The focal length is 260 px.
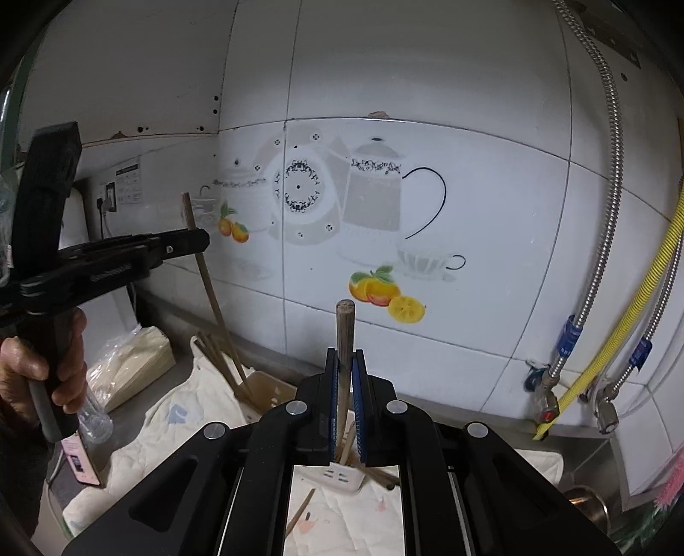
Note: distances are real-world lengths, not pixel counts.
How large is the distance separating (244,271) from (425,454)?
387mm

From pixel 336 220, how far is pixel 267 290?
0.160 m

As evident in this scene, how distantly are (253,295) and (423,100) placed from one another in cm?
36.2

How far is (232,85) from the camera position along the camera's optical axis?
269 mm

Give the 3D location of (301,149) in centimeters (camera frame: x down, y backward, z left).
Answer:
(-16.9, -28.0, 4.8)

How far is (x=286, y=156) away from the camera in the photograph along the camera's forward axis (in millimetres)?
290

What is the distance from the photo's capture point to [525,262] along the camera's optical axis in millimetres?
234

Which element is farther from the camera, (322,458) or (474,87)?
(474,87)

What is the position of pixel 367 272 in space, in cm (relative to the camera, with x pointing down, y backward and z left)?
(-2.2, -31.5, -3.1)

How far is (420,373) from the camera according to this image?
345 mm

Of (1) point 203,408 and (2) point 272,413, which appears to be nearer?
(2) point 272,413

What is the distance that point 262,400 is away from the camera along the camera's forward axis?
350mm

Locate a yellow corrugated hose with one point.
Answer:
(619, 337)

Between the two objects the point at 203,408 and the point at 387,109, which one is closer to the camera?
the point at 387,109

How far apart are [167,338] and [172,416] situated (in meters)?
0.197

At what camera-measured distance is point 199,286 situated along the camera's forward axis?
460 millimetres

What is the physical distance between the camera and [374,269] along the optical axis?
310 millimetres

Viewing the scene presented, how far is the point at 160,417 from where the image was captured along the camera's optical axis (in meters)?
0.364

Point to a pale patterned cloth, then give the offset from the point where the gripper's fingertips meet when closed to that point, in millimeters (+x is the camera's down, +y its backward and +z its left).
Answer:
[179,423], offset (206, -241, 297)
